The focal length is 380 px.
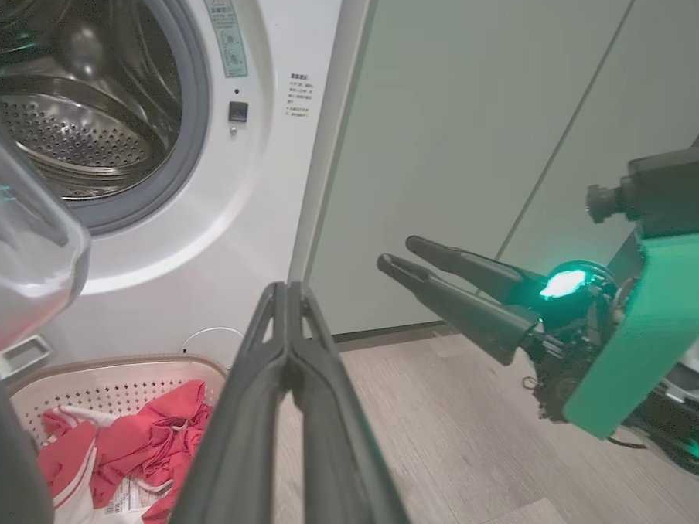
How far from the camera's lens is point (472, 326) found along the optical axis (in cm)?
20.0

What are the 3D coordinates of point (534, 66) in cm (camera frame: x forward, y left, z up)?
(55.8, -26.0, 27.7)

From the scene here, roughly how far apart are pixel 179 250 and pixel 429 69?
1.334 ft

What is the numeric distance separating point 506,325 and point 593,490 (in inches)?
29.70

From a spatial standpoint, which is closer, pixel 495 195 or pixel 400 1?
pixel 400 1

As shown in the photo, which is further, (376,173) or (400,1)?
(376,173)

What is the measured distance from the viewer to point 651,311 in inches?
5.89

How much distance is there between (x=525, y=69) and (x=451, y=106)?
0.400 ft

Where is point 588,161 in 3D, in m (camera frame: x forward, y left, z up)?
(0.749, -0.436, 0.186)

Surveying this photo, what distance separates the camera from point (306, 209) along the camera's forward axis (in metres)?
0.55

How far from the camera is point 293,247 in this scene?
22.36 inches

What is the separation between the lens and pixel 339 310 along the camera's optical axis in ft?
2.34

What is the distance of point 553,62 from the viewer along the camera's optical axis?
56.9cm

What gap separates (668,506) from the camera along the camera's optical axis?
0.75m

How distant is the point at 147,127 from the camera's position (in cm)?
71.1

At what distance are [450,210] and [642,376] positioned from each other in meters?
0.54

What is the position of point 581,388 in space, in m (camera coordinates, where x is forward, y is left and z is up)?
(0.168, -0.094, -0.051)

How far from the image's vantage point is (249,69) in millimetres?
405

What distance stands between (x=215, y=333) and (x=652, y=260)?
583 millimetres

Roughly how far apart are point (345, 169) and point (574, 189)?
1.674 ft

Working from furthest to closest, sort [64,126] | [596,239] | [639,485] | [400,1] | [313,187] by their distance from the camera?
[596,239], [639,485], [64,126], [313,187], [400,1]

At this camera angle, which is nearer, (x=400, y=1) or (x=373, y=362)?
(x=400, y=1)

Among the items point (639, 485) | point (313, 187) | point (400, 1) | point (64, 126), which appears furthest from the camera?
point (639, 485)
